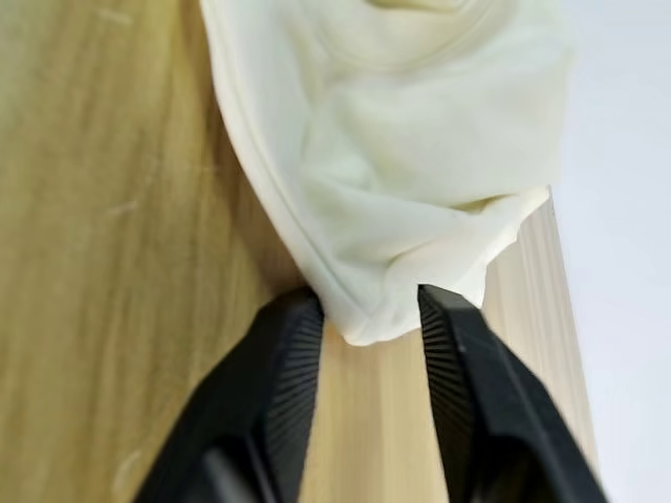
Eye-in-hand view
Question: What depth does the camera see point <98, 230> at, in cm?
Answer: 7.0

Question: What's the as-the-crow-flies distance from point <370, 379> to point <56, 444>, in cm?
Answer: 9.8

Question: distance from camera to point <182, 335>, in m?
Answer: 0.076

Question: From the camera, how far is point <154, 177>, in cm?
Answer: 7.5

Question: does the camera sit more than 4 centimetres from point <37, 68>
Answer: yes

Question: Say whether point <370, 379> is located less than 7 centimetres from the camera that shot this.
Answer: no

